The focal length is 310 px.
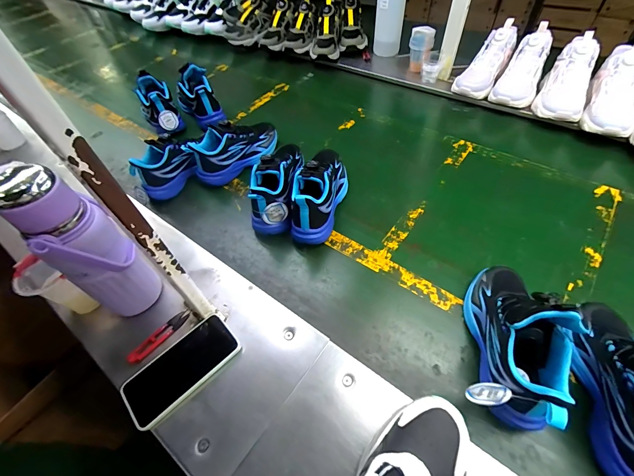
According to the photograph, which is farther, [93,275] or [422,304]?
[422,304]

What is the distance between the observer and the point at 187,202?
0.728m

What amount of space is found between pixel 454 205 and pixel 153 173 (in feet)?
2.134

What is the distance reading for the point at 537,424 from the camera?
1.239 ft

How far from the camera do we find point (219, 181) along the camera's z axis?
729 millimetres

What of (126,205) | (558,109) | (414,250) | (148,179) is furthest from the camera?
(558,109)

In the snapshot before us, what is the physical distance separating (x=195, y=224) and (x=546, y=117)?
892 millimetres

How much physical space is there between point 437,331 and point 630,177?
2.314ft

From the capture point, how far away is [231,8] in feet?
4.100

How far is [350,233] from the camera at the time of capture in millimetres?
614

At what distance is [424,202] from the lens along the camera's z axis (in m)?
0.656

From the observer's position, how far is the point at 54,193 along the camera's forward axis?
34.0 centimetres

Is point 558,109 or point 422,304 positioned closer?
point 422,304

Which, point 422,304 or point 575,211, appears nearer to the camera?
point 422,304

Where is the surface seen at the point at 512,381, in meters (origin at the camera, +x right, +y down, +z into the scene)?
(0.233, 0.171, 0.365)

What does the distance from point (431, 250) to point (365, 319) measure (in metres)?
0.192

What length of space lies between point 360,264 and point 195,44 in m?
1.293

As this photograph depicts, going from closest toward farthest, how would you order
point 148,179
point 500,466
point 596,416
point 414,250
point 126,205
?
point 126,205 < point 500,466 < point 596,416 < point 414,250 < point 148,179

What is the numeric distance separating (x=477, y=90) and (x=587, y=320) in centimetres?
65.1

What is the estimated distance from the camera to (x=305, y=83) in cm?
107.4

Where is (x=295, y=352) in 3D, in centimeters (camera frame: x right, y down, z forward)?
(-3.2, 17.1, 45.8)

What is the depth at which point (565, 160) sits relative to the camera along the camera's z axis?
825mm

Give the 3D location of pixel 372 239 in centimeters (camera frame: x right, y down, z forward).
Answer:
(10.9, 0.2, 60.4)
